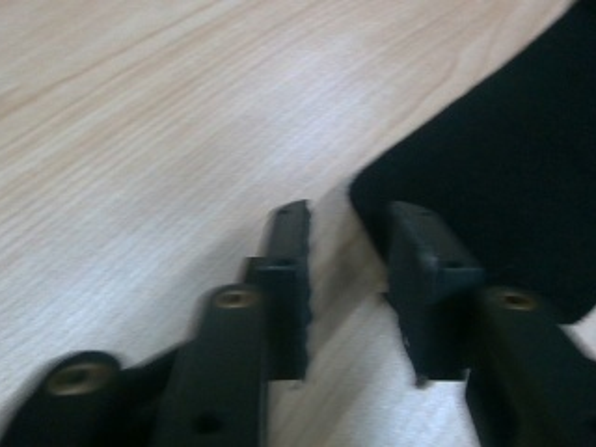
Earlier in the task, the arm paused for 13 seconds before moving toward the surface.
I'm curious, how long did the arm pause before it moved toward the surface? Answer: 13 seconds
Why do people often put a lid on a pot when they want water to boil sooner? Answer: The lid traps heat and steam, so the water warms up faster.
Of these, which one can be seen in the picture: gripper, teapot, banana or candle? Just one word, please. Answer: Gripper
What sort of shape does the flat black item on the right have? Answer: Roughly rectangular with rounded corners
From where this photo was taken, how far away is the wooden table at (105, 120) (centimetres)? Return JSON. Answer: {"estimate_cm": 14.1}
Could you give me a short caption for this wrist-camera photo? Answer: A dark gripper reaches toward a flat black item on a pale wood-grain surface.
